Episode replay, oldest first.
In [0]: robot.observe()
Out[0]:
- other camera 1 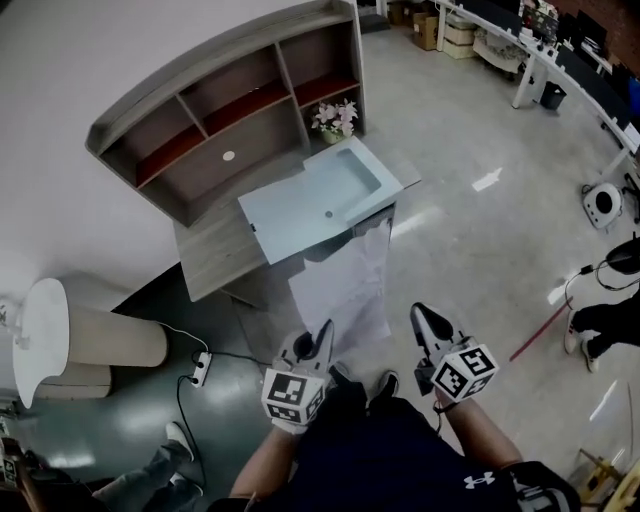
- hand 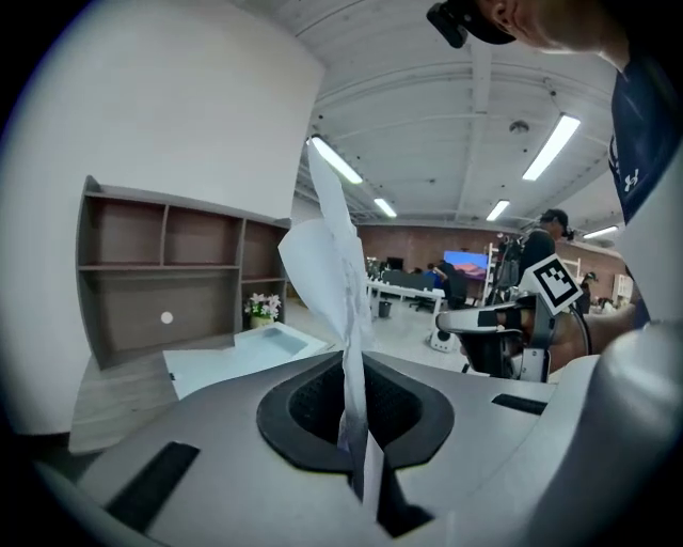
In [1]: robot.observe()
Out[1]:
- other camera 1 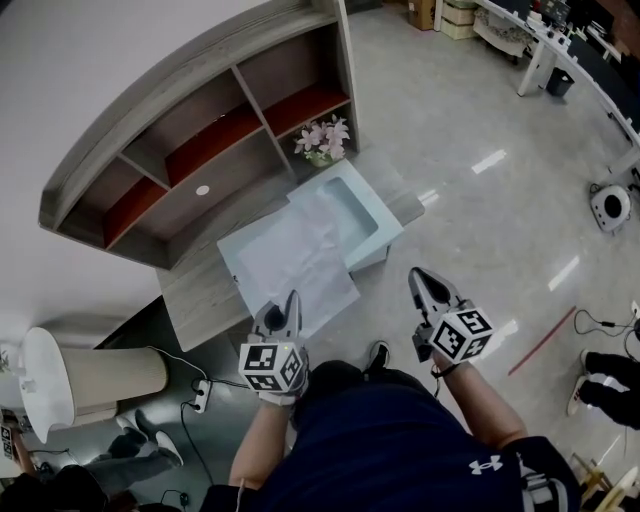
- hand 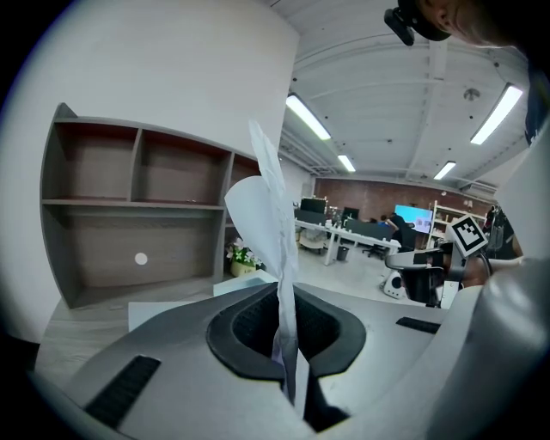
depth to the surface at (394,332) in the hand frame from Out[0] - 2.56 m
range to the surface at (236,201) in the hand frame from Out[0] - 0.65 m
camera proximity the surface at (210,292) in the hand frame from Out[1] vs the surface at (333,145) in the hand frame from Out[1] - the surface at (210,292) in the hand frame from Out[1]
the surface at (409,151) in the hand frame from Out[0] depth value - 2.04 m
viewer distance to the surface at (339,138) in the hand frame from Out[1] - 2.70 m
